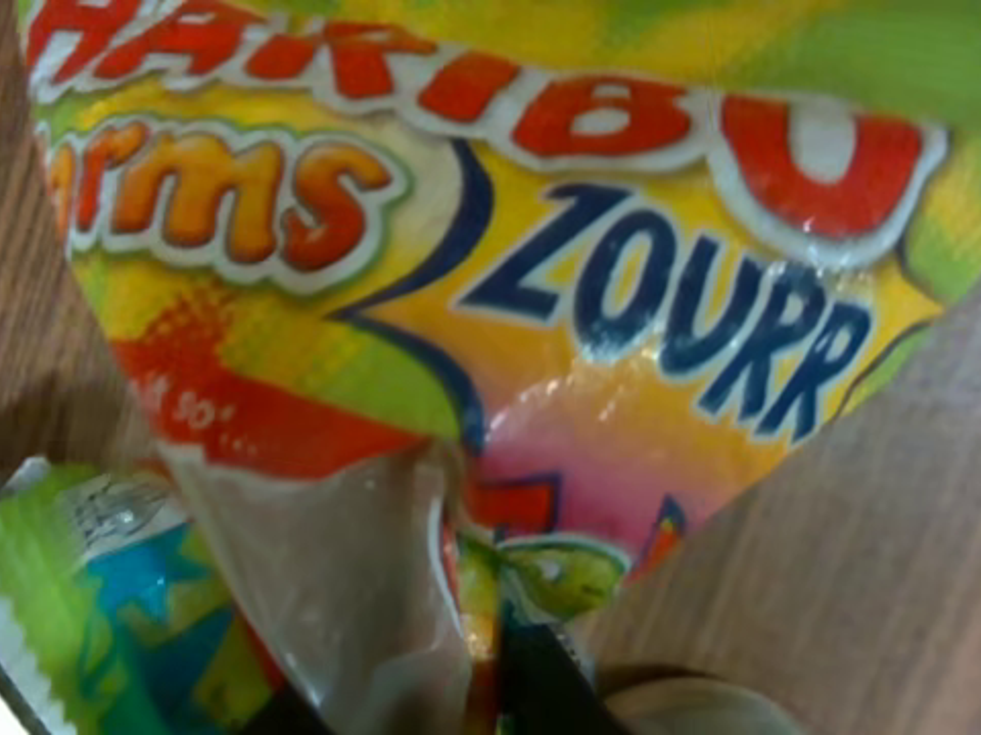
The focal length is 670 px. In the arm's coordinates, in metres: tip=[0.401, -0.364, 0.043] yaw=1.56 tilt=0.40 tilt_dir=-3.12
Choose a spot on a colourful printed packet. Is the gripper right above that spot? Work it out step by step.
Colourful printed packet: at (514, 252)
Going straight down, the gripper lands at: (436, 608)
Offset right in the picture ≈ 0.013 m
Offset up in the picture ≈ 0.054 m
Picture right, in the arm's axes = (cos(yaw), sin(yaw)) = (cos(1.56), sin(1.56)) = (0.011, 1.000)
Picture up, in the arm's axes = (-sin(yaw), cos(yaw)) = (-1.000, 0.011)
Move = offset right × picture right + offset up × picture up = 0.013 × (0.011, 1.000) + 0.054 × (-1.000, 0.011) = (-0.054, 0.014) m
New position = tip + move = (0.401, -0.364) + (-0.054, 0.014) = (0.347, -0.350) m
Distance to move = √((-0.054)² + 0.014²) = 0.056 m
Lined up (within 0.02 m)? 0.056 ≥ 0.02, so no
